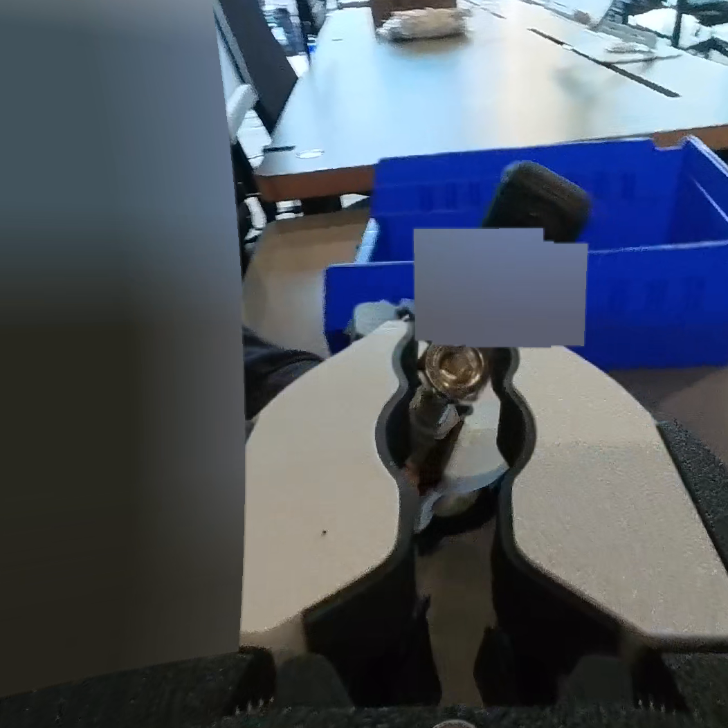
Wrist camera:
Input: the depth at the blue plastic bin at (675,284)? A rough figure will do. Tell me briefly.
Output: Maybe 32 centimeters.
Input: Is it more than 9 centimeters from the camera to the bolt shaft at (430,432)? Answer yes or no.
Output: yes
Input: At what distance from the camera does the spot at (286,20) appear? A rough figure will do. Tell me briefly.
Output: Its depth is about 321 centimeters.
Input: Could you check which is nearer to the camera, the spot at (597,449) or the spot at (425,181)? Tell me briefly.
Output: The spot at (597,449) is closest.
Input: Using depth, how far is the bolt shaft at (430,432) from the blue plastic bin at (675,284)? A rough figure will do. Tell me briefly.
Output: Approximately 25 centimeters.
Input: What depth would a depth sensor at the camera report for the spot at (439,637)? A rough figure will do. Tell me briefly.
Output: It's about 26 centimeters away.
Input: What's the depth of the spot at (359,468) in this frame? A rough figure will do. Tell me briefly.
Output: I'd say 8 centimeters.
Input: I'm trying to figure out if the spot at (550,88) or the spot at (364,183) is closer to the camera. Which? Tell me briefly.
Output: I'd say the spot at (364,183).
